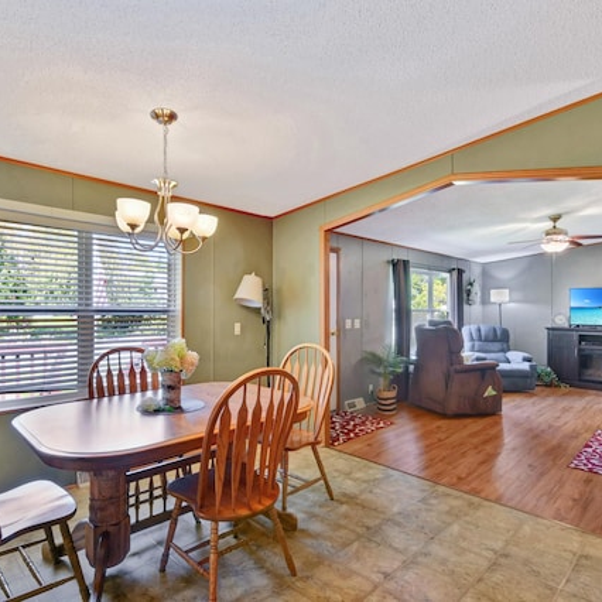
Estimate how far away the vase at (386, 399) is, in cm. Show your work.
Edge pixels: (386, 386), (386, 414)
True size: about 35.6 cm
Apparent size = 414 - 386 = 28 px
Focal length: about 380 px
Depth = focal length * true size / apparent size = 380 * 35.6 / 28 = 483.1 cm
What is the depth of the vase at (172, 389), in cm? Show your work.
Edge pixels: (171, 370), (171, 409)
True size: about 21.4 cm
Apparent size = 409 - 370 = 39 px
Depth = focal length * true size / apparent size = 380 * 21.4 / 39 = 208.5 cm
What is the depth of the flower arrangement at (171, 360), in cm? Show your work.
Edge pixels: (144, 358), (199, 358)
True size: about 30.2 cm
Apparent size = 199 - 144 = 55 px
Depth = focal length * true size / apparent size = 380 * 30.2 / 55 = 208.7 cm
